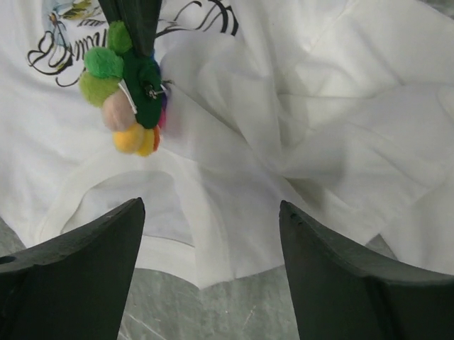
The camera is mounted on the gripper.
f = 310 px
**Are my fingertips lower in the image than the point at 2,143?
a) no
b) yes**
b) yes

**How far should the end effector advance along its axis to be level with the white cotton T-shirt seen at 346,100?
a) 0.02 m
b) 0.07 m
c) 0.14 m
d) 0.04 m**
b) 0.07 m

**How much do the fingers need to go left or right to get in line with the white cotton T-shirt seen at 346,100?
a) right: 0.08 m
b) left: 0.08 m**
a) right: 0.08 m

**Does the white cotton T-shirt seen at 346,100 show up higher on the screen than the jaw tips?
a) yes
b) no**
a) yes

